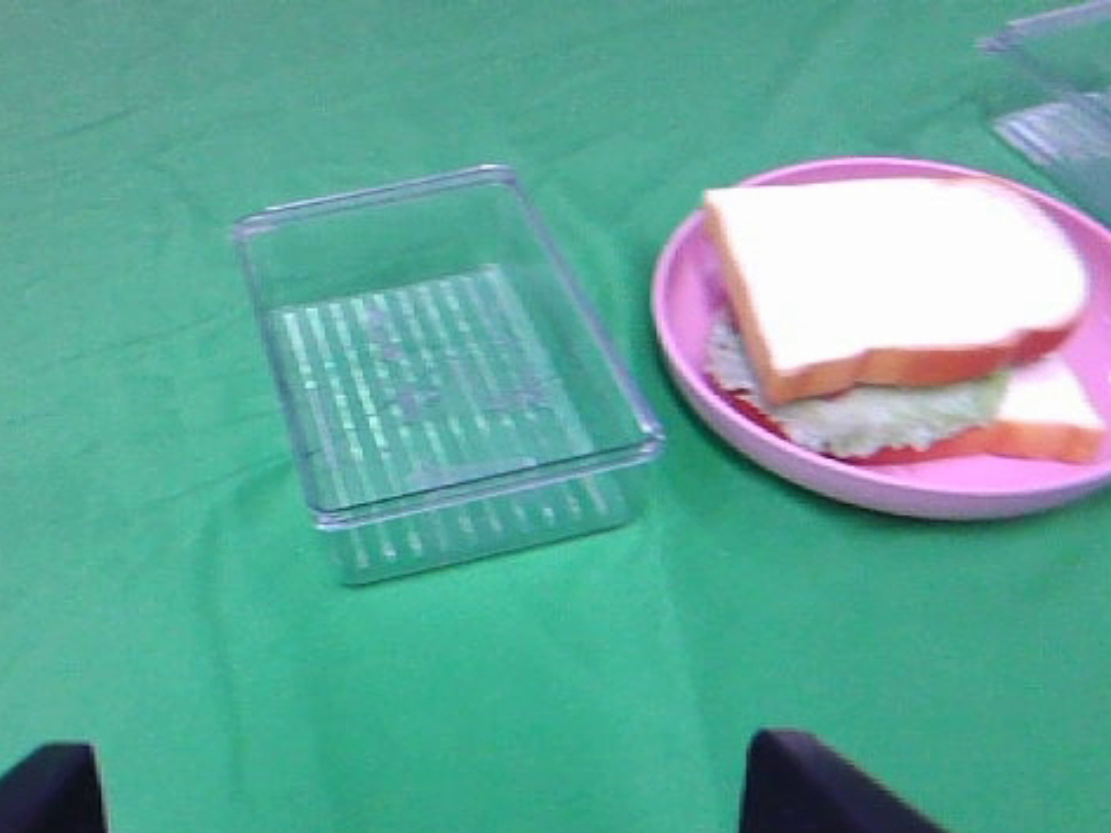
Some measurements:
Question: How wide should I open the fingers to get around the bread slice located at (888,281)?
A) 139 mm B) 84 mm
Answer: A

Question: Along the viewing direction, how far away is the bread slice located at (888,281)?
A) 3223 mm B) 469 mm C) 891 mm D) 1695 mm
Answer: B

